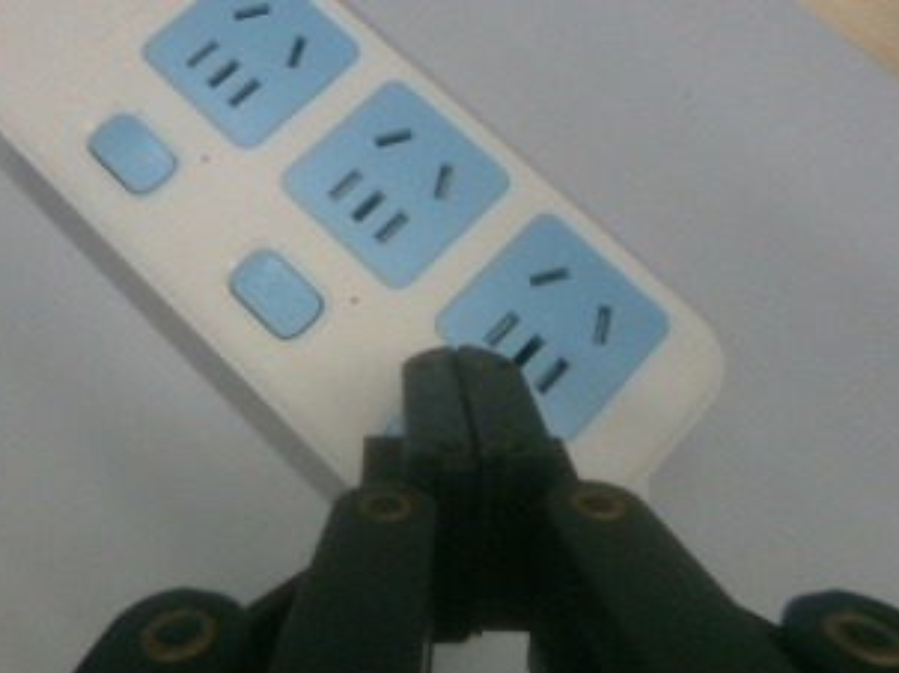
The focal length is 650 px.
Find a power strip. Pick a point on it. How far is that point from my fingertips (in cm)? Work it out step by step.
Where the fingertips would meet: pixel (449, 394), depth ≈ 11.2 cm
Power strip: pixel (349, 236), depth ≈ 12.7 cm
Ahead = object depth − fingertip depth = 12.7 − 11.2 = 1.5 cm
Right of the fingertips ≈ -1.8 cm
Down from the fingertips ≈ -3.0 cm
Straight-line distance = √(ahead² + right² + down²) = √(1.5² + (-1.8)² + (-3.0)²) = 3.8 cm
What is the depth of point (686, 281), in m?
0.159
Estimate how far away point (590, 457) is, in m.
0.119
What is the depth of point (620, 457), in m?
0.120
